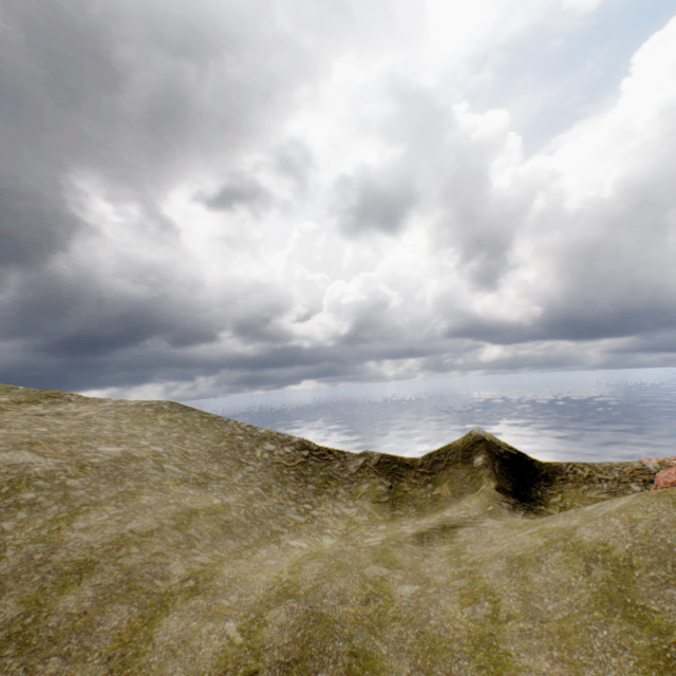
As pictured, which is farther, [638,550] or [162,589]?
[162,589]

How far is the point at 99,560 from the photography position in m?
11.4

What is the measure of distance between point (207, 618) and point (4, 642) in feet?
15.5

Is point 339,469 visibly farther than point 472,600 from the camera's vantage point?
Yes

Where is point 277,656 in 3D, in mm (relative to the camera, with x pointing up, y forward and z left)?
(-7692, 8164, 1467)

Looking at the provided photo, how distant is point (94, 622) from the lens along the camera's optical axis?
360 inches

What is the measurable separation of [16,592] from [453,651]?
1214cm

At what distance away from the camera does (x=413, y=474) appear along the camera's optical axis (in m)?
29.2

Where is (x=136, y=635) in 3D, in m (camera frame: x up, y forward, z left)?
(-7.86, 8.93, 5.32)

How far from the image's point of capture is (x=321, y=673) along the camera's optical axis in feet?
26.0

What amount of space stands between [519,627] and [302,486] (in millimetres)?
20695

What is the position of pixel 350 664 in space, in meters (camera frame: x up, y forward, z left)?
(-7.86, 8.12, -0.29)

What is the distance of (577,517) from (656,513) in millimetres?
3404

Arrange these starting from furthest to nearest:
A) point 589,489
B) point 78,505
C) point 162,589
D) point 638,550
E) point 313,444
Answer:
point 313,444 > point 589,489 > point 78,505 > point 162,589 > point 638,550

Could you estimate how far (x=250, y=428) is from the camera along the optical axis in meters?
33.4

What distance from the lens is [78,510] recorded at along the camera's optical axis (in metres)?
13.9

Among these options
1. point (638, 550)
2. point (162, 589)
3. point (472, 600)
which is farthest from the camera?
point (162, 589)

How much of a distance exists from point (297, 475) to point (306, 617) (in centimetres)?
1952

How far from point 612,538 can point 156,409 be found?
1370 inches

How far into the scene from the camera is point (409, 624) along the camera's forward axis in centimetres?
925

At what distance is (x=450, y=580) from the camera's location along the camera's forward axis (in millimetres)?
11523

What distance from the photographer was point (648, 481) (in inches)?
997

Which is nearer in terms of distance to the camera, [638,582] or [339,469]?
[638,582]
